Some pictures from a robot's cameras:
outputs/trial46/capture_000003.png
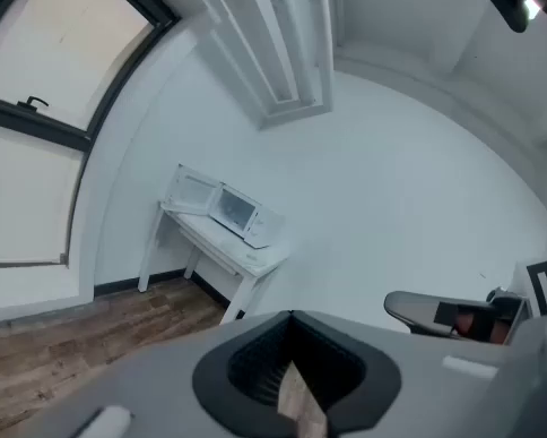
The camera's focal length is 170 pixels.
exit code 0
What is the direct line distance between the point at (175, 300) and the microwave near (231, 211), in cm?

89

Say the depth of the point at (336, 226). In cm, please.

118

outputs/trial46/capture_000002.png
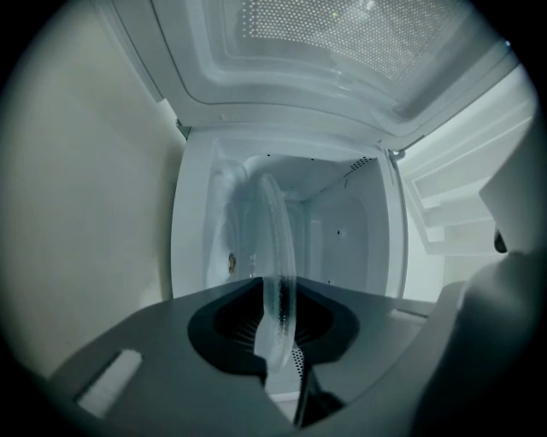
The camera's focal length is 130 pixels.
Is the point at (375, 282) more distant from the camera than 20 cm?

no

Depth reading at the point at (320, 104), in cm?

7

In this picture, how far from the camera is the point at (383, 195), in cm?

11

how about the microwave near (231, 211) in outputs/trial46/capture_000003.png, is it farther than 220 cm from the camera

no

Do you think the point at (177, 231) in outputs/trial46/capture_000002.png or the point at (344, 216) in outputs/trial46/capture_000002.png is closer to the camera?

point at (177, 231) in outputs/trial46/capture_000002.png

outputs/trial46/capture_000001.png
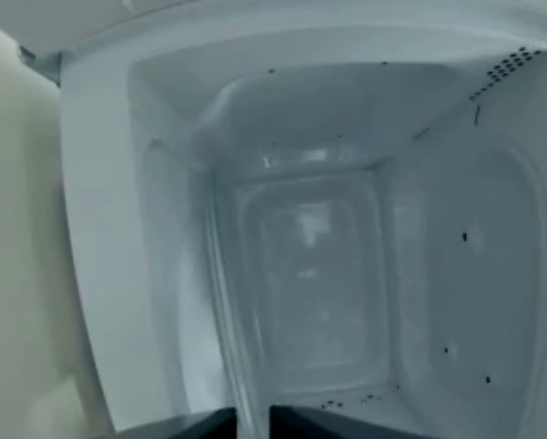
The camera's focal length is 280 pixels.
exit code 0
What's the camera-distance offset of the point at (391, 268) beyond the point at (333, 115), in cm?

10

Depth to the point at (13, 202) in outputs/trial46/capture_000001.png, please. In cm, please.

8

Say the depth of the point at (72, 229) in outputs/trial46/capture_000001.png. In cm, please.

9

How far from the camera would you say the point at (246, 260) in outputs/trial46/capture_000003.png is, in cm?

77

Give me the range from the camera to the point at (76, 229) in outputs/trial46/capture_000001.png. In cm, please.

9

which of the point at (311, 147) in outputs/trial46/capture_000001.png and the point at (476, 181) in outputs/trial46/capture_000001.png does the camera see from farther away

point at (311, 147) in outputs/trial46/capture_000001.png

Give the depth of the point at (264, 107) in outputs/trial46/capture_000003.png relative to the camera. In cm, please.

138

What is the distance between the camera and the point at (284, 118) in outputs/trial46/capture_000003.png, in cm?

144

